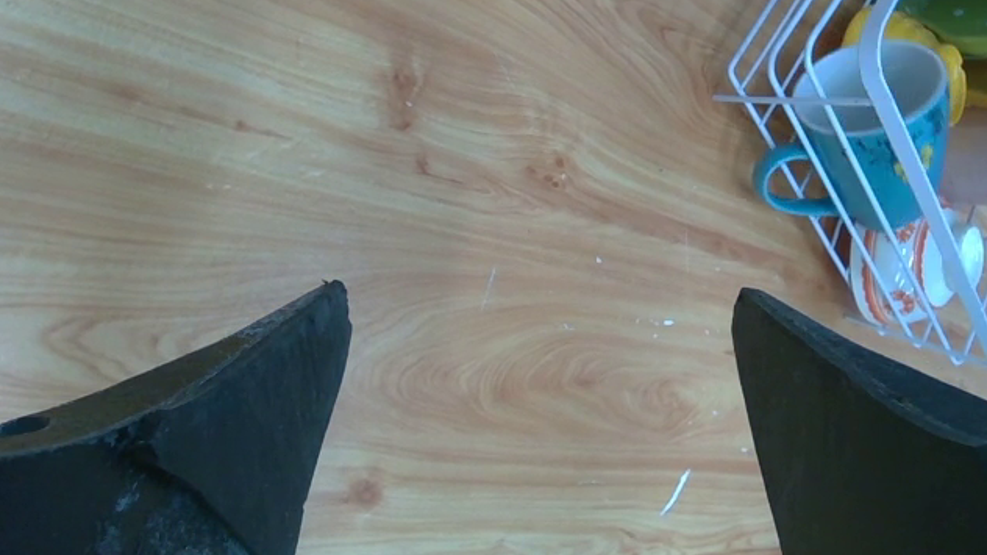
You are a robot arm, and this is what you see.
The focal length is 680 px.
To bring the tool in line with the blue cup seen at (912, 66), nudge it right.
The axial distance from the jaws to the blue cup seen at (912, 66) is 23.5cm.
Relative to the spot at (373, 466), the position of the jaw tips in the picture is higher.
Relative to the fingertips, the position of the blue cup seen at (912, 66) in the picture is higher.
